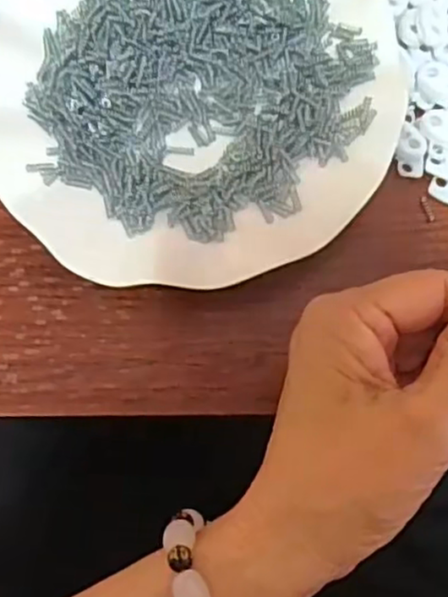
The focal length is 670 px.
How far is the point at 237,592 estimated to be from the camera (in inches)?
7.94

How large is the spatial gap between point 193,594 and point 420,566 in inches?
9.30

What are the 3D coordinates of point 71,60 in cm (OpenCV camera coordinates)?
(-6.8, -10.6, 30.4)

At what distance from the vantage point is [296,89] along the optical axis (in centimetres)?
30.2

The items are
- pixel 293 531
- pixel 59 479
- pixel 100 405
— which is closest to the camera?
pixel 293 531

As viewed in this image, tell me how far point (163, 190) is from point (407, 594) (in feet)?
0.902

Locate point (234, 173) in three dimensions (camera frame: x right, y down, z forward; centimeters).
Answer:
(0.5, -5.5, 29.7)

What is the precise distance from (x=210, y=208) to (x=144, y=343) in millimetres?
65

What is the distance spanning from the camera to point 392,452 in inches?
7.43

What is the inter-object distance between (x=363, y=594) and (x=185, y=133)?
28.3cm

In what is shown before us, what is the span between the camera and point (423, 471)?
0.192 meters

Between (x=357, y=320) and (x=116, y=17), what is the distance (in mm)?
188

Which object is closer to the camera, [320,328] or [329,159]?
[320,328]

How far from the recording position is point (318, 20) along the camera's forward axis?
1.009ft

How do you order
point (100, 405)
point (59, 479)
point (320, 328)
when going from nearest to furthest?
1. point (320, 328)
2. point (100, 405)
3. point (59, 479)

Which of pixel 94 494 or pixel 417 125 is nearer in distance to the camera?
pixel 417 125

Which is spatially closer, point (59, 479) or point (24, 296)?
point (24, 296)

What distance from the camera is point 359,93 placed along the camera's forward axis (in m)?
0.295

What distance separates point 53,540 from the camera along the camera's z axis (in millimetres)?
406

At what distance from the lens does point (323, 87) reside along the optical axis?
0.986 feet

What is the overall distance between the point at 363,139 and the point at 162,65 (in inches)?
3.85

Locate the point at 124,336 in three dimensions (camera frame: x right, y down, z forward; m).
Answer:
(-0.043, 0.017, 0.289)

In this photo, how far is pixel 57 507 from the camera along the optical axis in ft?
1.345
